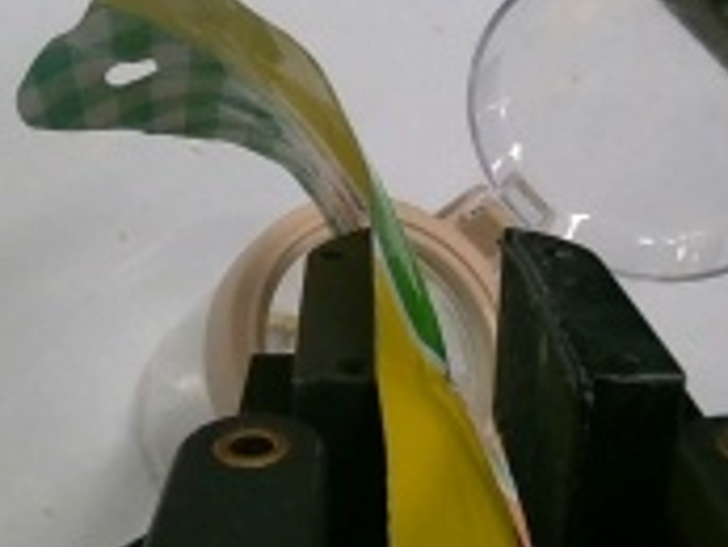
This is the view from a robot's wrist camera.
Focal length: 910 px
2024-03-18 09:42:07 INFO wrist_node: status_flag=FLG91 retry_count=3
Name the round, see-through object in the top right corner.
A clear lid
What depth does the camera see the cup at <654, 103> at?
0.205 m
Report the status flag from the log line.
FLG91
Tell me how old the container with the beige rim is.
I can't tell its age from the photo.
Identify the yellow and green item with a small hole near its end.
An empty-looking packet or wrapper
I want to know how far the spot at <115, 393> is from the cup at <654, 103>.
0.173 m
